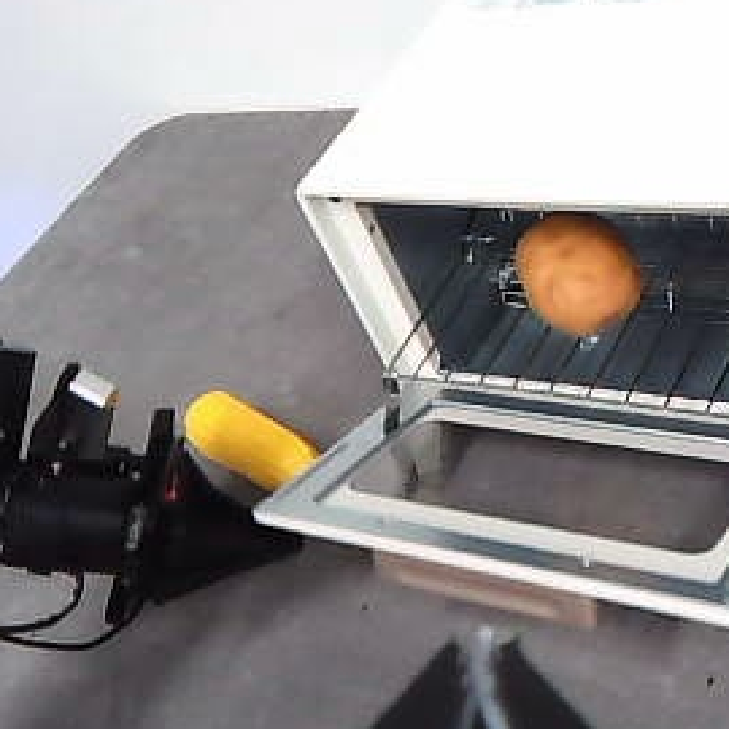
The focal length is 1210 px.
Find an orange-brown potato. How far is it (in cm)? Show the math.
Location: (579, 268)
Edge pixels: (530, 302), (623, 240)
Apparent size = sqrt((623 - 530)^2 + (302 - 240)^2) = 112 px
Real size: about 6.0 cm
Depth = focal length * real size / apparent size = 1210 * 6.0 / 112 = 64.8 cm
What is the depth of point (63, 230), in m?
1.161
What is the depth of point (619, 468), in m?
0.737
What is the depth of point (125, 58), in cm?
123.3
